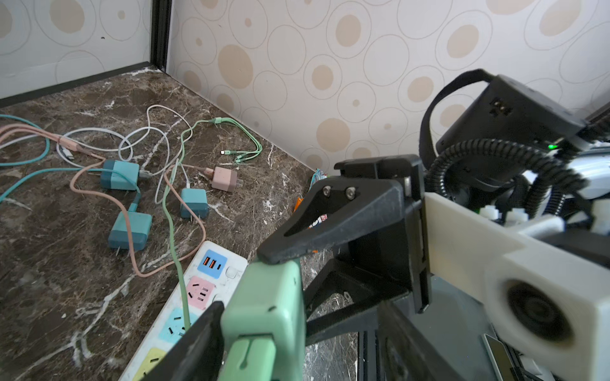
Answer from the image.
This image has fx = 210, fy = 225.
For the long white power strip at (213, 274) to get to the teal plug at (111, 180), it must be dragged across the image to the left.
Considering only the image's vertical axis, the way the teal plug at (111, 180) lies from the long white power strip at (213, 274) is up.
